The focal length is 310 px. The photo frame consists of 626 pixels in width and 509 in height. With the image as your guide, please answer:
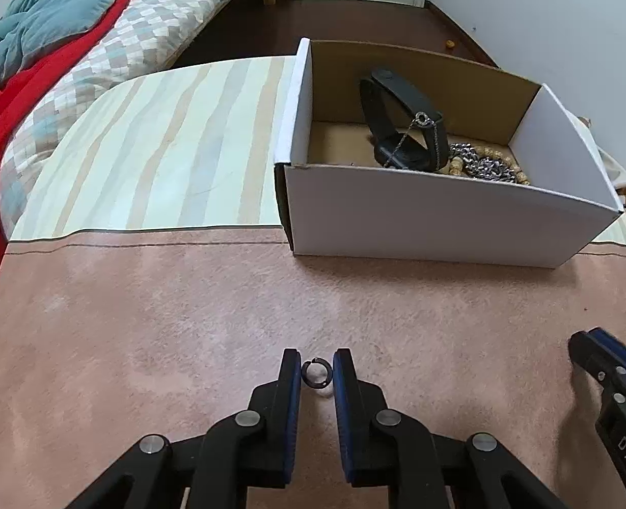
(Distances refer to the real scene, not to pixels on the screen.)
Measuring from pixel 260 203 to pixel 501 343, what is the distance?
16.1cm

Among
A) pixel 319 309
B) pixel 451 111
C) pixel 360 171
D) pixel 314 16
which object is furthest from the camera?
pixel 314 16

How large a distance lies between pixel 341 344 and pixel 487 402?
0.083 m

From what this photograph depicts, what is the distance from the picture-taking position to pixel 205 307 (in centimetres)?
15.4

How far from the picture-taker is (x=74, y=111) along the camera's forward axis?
25.5cm

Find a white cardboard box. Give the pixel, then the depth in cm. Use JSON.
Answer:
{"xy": [439, 215], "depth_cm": 12.6}

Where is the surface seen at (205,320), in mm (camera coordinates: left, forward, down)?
(55, 151, 33)

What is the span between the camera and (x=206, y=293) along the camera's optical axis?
15.8cm

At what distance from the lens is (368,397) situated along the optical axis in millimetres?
84

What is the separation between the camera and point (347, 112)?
0.209 meters

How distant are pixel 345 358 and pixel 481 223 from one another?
86 millimetres

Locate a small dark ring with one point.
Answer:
(305, 375)

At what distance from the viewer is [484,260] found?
0.527ft

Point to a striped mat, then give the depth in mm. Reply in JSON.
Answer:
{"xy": [159, 160], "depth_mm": 207}

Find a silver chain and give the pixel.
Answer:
(485,167)

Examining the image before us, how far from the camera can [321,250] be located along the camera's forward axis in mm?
161

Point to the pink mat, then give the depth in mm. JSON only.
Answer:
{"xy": [159, 338], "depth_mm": 145}

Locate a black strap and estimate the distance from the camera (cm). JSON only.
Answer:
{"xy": [393, 98], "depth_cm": 16.3}

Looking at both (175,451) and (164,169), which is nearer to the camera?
(175,451)

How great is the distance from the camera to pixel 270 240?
17.3 cm

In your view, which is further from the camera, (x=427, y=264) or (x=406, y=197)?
(x=427, y=264)

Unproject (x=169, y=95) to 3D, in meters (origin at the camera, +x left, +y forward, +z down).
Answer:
(0.139, 0.253, -0.158)

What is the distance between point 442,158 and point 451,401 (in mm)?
139
